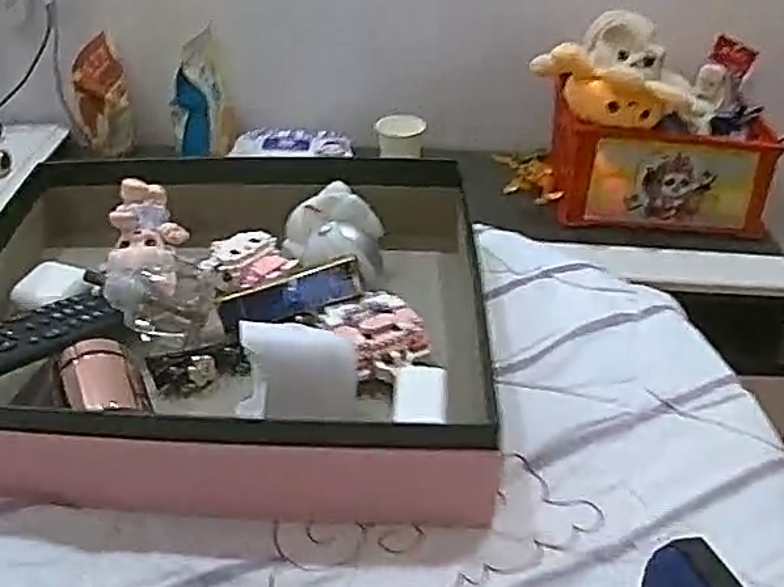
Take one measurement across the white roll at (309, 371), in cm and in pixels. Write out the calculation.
Actual span: about 4.8 cm
Edges: (251, 370), (357, 373)
Apparent span = sqrt((357 - 251)^2 + (373 - 370)^2) = 106 px
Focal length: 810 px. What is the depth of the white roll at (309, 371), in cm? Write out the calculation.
Distance = focal length * actual span / apparent span = 810 * 4.8 / 106 = 36.7 cm
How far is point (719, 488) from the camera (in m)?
0.340
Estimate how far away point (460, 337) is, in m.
0.431
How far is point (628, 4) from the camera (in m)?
1.145
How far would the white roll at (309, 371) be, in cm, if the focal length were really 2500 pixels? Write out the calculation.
Distance = focal length * actual span / apparent span = 2500 * 4.8 / 106 = 113.2 cm
